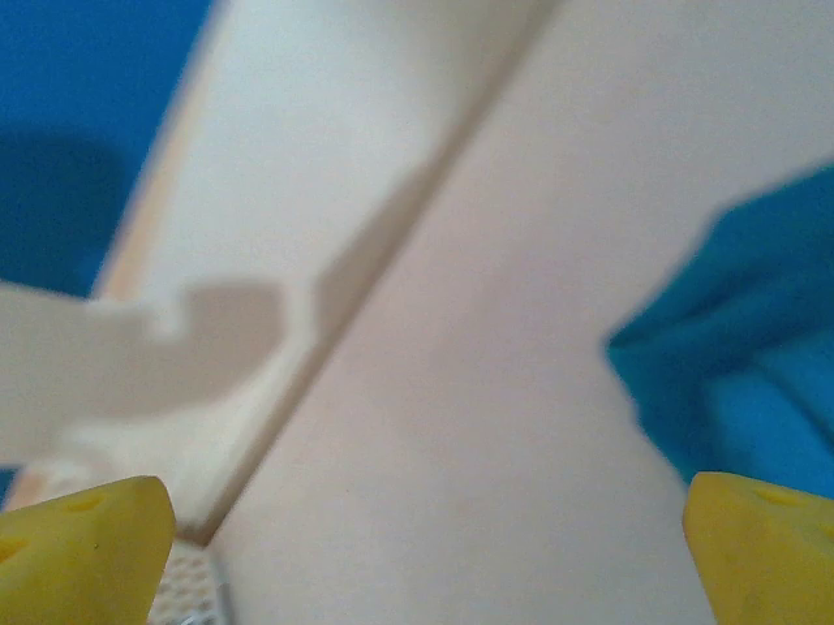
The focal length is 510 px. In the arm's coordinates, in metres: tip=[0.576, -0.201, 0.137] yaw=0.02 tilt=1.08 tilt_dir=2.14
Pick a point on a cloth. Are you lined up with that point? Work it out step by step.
Cloth: pixel (725, 363)
Where the gripper would land if it went straight down: (667, 510)
Error right in the picture ≈ 0.032 m
Error up in the picture ≈ 0.039 m
Picture right, in the arm's axes = (cos(yaw), sin(yaw)) = (cos(0.02), sin(0.02)) = (1.000, 0.020)
Picture up, in the arm's axes = (-sin(yaw), cos(yaw)) = (-0.020, 1.000)
Move = error right × picture right + error up × picture up = 0.032 × (1.000, 0.020) + 0.039 × (-0.020, 1.000) = (0.031, 0.040) m
New position = tip + move = (0.576, -0.201) + (0.031, 0.040) = (0.607, -0.161) m
Distance to move = √(0.031² + 0.040²) = 0.051 m
Lined up (within 0.02 m)? 0.051 ≥ 0.02, so no
